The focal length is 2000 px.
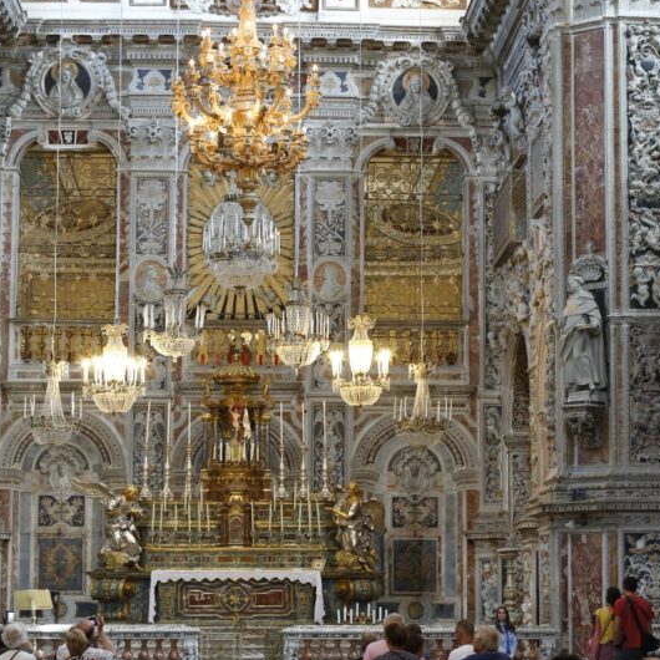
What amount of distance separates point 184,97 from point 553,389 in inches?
219

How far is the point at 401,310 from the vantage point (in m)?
30.6

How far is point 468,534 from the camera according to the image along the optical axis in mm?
29540

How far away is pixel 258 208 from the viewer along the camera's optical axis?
75.7ft

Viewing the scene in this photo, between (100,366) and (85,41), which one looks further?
(85,41)

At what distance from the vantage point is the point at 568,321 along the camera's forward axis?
22856mm

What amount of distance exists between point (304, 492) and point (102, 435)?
3634 mm

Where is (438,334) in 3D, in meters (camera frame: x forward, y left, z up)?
(30.40, -1.66, -0.07)

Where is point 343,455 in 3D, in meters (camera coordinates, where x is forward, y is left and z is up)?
(29.96, -0.20, -1.88)

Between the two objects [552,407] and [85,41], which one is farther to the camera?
[85,41]

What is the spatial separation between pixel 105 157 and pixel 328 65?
12.2ft

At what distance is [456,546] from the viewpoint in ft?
98.3

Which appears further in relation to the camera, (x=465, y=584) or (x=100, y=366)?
(x=465, y=584)

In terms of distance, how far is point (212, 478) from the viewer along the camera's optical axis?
27095mm

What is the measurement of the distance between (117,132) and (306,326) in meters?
8.03

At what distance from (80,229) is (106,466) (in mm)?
3688

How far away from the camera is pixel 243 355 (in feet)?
97.0

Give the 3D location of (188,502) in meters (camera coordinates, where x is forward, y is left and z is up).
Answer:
(26.95, 1.91, -2.33)

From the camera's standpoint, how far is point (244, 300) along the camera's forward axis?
1196 inches

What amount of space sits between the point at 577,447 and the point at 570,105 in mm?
4036

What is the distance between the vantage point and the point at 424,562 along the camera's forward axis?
29.9 m
